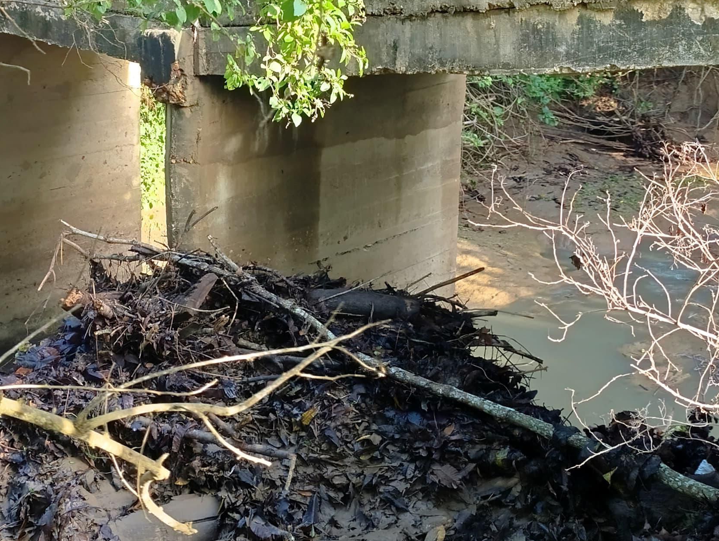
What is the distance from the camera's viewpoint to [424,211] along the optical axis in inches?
481

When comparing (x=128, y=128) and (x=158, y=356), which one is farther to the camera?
(x=128, y=128)

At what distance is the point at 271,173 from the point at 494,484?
177 inches

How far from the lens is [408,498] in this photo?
610 cm

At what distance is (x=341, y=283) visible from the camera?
26.7ft

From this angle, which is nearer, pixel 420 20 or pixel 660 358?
pixel 420 20

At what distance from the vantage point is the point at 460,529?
19.1ft

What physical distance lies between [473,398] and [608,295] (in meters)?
1.99

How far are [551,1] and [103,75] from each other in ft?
22.6

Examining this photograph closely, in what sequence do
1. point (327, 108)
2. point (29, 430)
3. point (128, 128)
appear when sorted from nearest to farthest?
point (29, 430) → point (327, 108) → point (128, 128)

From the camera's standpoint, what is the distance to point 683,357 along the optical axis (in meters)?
12.4

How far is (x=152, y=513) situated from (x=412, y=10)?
4.49 m

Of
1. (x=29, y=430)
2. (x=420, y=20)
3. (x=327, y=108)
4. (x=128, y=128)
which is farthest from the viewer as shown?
(x=128, y=128)

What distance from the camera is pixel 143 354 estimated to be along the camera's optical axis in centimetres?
675

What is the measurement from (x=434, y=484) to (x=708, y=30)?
2947 mm

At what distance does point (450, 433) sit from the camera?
638 centimetres

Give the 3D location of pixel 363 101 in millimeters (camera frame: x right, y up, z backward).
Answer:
(14, 1598, -10755)

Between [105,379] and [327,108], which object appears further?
[327,108]

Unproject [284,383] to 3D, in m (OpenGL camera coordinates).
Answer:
(-0.44, -0.65, -6.51)

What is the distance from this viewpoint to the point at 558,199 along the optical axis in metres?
17.3

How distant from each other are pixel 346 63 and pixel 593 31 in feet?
5.17

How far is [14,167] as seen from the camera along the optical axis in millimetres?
11932

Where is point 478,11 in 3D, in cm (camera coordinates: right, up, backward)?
(74, 166, -740)
